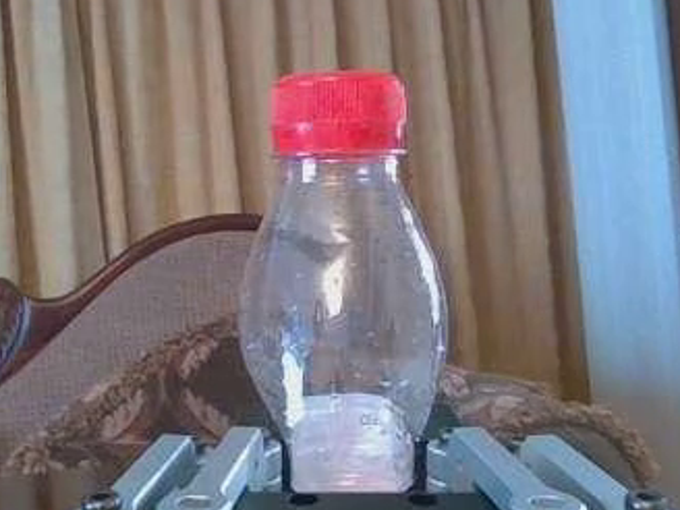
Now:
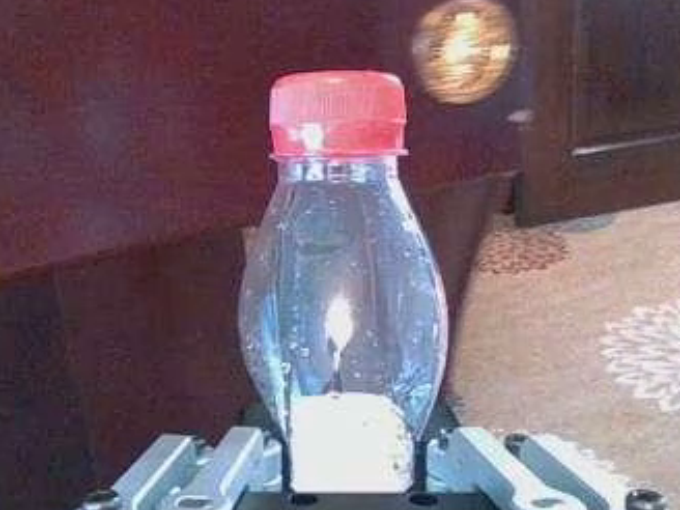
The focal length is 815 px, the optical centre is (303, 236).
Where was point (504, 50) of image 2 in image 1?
out of view
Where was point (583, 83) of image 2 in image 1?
out of view
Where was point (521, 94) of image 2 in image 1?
out of view
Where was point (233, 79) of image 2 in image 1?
out of view
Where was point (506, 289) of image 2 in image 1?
out of view
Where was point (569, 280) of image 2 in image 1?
out of view
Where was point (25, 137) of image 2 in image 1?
out of view
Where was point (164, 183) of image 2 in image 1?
out of view
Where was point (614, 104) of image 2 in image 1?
out of view
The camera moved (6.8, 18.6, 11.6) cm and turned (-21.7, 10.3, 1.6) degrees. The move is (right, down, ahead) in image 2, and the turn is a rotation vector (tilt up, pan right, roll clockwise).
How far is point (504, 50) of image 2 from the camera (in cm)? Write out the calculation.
Match in image 1: out of view, so can't triangulate
Depth ≈ 32.8 cm
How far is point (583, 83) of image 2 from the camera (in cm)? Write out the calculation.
Match in image 1: out of view, so can't triangulate
Depth ≈ 188.6 cm
